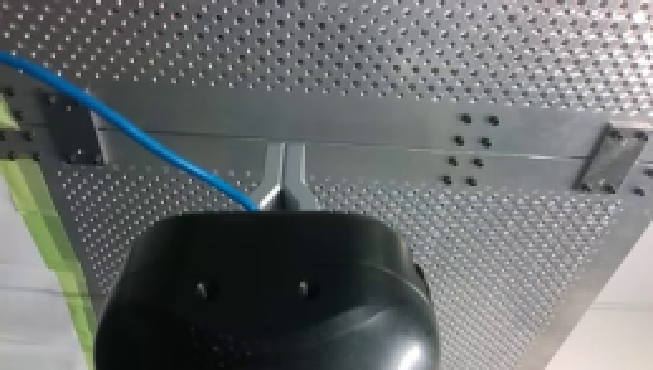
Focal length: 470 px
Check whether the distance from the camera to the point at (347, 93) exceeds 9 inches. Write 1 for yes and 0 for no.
1
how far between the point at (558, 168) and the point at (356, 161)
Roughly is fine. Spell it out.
ten inches
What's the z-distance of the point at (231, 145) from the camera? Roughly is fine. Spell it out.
twenty-two inches
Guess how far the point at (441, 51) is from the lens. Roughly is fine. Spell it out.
eighteen inches
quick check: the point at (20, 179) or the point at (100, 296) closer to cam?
the point at (20, 179)
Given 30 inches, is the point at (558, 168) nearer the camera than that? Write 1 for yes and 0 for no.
1
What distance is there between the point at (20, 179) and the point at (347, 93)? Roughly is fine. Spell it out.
seventeen inches
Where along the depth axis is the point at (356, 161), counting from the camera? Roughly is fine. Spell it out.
twenty-two inches
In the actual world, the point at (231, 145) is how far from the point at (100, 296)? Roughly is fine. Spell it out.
fifteen inches
